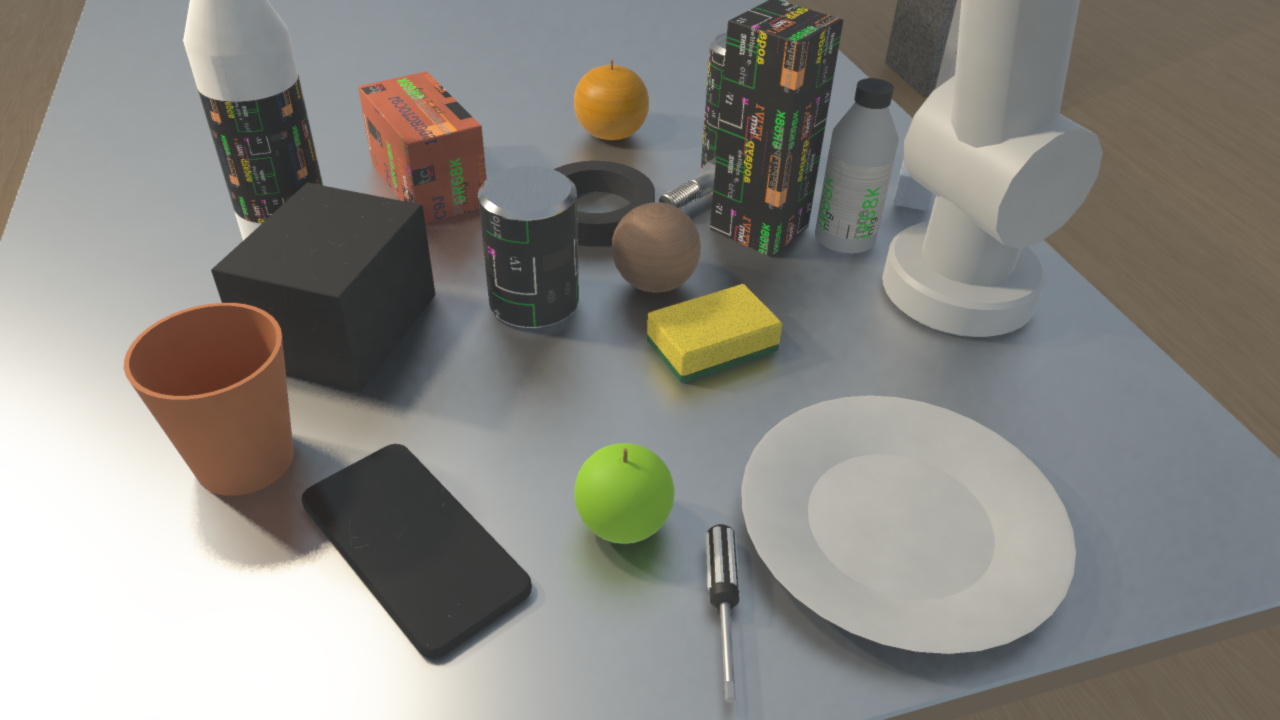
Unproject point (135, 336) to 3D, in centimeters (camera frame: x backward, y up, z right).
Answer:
(-74.2, 1.8, -39.5)

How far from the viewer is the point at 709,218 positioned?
0.890 meters

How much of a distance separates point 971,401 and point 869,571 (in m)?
0.191

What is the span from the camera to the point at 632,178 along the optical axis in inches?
35.21

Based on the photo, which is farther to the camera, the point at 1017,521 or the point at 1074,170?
the point at 1074,170

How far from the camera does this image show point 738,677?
0.535m

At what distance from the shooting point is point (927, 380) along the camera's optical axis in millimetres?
727

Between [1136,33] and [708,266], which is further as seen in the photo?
[1136,33]

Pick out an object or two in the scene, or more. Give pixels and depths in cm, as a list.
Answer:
- ball (656, 247): 75.0 cm
- phone (416, 549): 58.6 cm

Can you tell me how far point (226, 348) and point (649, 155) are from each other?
49.1 centimetres

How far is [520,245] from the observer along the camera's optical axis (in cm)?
70.4

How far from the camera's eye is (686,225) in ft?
2.502

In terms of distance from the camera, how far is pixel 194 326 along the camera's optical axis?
0.615m

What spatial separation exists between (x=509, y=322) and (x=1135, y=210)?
76.69 inches

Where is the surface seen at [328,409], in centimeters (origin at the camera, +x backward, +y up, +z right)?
(-68.7, -3.6, -22.6)

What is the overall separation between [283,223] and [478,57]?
1.688 ft

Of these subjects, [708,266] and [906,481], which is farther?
[708,266]

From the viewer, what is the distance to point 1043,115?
662 millimetres
